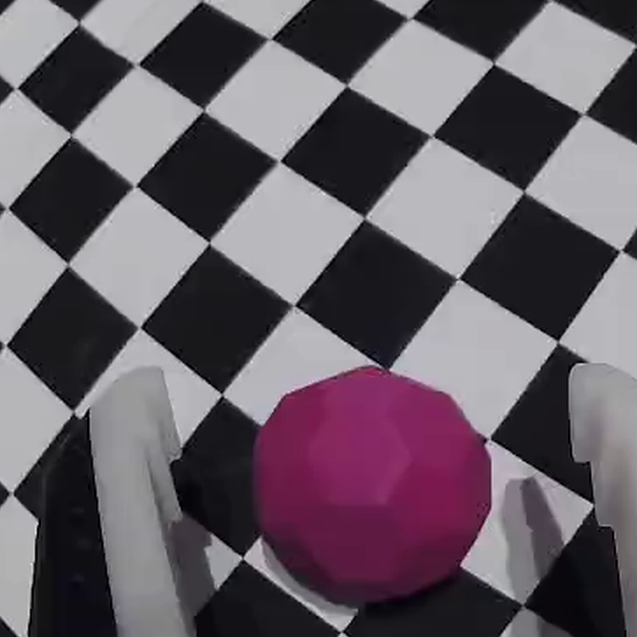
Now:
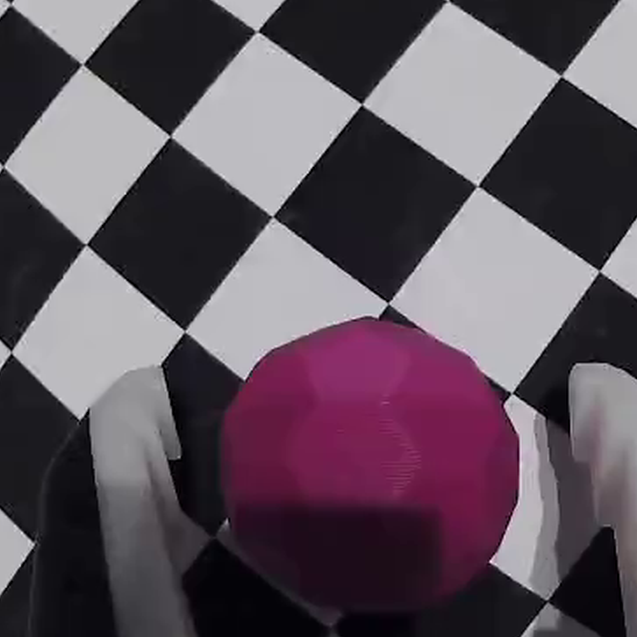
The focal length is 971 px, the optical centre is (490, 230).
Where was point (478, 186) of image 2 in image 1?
[458, 279]
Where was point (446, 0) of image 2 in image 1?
[431, 135]
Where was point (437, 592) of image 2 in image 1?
[426, 570]
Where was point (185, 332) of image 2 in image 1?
[222, 395]
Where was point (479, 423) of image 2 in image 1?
[458, 441]
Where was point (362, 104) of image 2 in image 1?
[365, 217]
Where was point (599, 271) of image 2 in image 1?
[557, 342]
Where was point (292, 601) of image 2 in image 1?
[308, 611]
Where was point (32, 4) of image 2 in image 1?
[89, 135]
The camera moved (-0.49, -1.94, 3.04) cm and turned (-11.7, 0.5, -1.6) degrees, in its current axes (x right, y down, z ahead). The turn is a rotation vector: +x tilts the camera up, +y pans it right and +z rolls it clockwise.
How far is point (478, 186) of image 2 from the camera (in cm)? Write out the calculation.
Match in image 1: (458, 279)
Lens distortion: small
Corrected for the turn = (458, 279) rotated by (11.7, -0.5, 1.6) degrees = (451, 78)
Parallax in y = 78 - 186 = -108 px
Pixels from centre = 78 - 230 = -152 px
Depth = (focal length * move down - pixels from centre * move ahead) / parallax = (971 * (-1.94) - (-152) * 3.04) / (-108) = (-1883.74 - (-462.08)) / (-108) = -1421.66 / (-108) = 13.2 cm
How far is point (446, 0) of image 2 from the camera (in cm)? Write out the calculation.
Match in image 1: (431, 135)
Lens distortion: small
Corrected for the turn = (431, 135) rotated by (11.7, -0.5, 1.6) degrees = (425, -74)
Parallax in y = -74 - 0 = -74 px
Pixels from centre = -74 - 230 = -304 px
Depth = (focal length * move down - pixels from centre * move ahead) / parallax = (971 * (-1.94) - (-304) * 3.04) / (-74) = (-1883.74 - (-924.16)) / (-74) = -959.58 / (-74) = 13.0 cm
